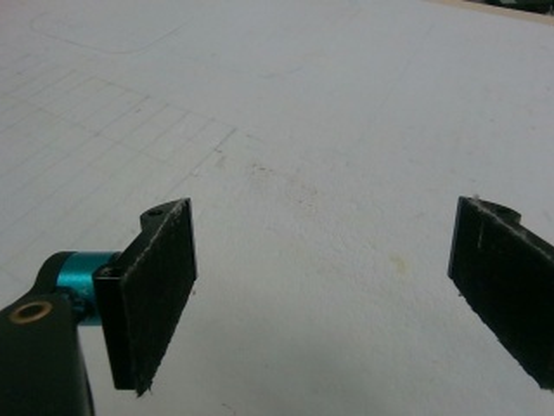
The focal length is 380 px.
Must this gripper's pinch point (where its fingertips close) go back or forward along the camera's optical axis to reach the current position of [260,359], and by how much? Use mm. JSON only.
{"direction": "forward", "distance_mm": 38}

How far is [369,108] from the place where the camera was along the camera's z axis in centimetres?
25.6

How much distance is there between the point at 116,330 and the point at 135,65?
288 millimetres

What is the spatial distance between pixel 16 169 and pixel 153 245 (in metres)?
0.203

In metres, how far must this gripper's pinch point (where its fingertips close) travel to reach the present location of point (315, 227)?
0.080

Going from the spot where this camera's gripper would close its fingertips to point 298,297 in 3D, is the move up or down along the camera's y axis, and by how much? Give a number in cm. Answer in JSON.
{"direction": "down", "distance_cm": 3.3}

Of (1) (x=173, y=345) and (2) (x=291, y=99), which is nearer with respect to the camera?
(1) (x=173, y=345)

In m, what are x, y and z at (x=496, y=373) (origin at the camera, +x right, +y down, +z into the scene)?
(0.085, 0.064, 0.144)

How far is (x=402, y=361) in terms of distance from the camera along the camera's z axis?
0.484ft

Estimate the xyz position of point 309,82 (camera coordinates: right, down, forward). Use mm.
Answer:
(24, -93, 280)

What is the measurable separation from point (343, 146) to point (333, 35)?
0.482 feet

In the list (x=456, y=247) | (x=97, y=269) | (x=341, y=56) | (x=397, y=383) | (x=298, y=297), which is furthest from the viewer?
(x=341, y=56)

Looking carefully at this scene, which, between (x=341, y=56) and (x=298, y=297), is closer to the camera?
(x=298, y=297)

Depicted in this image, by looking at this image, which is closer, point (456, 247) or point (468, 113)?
point (456, 247)

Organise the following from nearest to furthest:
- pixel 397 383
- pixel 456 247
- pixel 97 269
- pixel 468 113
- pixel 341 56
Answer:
pixel 97 269
pixel 456 247
pixel 397 383
pixel 468 113
pixel 341 56

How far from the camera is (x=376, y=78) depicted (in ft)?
0.916

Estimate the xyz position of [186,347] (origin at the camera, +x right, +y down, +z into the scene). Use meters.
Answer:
(-0.037, 0.057, 0.154)

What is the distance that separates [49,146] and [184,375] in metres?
0.177

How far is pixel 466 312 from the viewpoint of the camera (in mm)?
160

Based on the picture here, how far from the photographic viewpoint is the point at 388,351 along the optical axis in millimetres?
151

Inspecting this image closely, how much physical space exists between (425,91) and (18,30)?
1.212 feet

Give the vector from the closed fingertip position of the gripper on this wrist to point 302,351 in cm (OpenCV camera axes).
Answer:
(-0.1, 5.1, 4.0)

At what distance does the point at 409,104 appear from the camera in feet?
0.846

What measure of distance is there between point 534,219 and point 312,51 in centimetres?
20.7

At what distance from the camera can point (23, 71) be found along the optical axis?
304 millimetres

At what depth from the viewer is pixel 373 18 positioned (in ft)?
1.140

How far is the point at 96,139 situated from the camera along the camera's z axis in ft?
0.799
